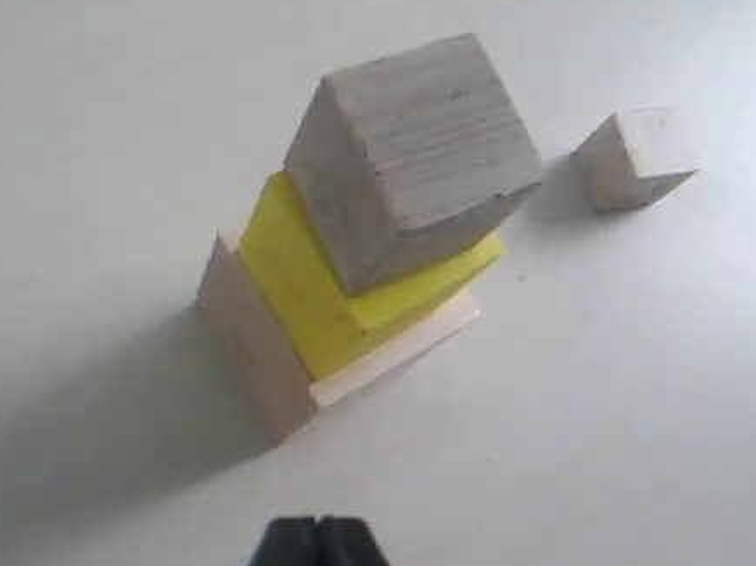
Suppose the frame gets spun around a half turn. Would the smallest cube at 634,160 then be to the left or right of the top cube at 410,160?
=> left
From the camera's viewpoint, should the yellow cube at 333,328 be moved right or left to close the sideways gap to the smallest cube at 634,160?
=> right
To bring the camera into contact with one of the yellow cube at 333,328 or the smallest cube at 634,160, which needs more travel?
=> the smallest cube
